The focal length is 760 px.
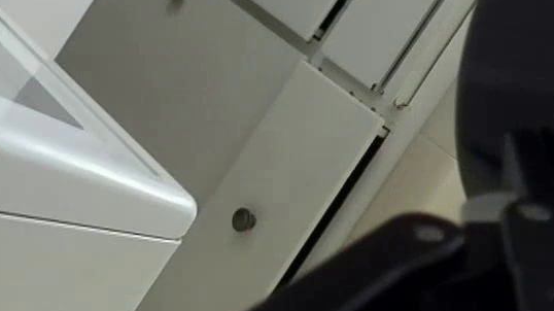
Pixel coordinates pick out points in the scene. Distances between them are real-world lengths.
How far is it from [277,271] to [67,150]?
2.026 feet

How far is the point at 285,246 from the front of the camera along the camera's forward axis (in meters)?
0.985

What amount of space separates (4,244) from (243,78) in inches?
27.13

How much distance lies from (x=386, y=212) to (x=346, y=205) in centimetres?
6.0

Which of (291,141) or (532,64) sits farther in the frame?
(291,141)

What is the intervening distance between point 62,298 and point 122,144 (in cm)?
9.4

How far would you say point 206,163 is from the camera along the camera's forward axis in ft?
3.503

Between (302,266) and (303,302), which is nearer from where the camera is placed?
(303,302)

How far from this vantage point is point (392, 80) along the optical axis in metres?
0.923

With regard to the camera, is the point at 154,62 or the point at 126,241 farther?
the point at 154,62

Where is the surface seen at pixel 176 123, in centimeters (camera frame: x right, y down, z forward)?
(-13.8, -4.7, 110.8)

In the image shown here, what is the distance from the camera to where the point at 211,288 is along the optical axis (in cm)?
103.0

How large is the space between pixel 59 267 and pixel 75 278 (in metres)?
0.016

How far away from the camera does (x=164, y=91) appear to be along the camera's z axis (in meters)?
1.135

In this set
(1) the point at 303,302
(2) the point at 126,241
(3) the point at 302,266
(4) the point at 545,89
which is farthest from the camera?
(3) the point at 302,266

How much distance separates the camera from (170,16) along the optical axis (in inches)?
45.54

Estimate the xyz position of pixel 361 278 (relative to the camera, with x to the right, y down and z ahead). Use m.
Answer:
(0.012, 0.018, 0.109)

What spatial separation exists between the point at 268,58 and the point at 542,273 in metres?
0.953

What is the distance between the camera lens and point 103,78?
1.205 m

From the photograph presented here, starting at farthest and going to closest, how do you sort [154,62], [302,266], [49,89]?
1. [154,62]
2. [302,266]
3. [49,89]

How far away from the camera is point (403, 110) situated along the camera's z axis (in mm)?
909

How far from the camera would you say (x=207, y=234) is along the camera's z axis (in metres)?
1.046

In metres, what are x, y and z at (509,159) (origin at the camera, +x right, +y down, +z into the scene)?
(0.047, 0.001, 0.148)
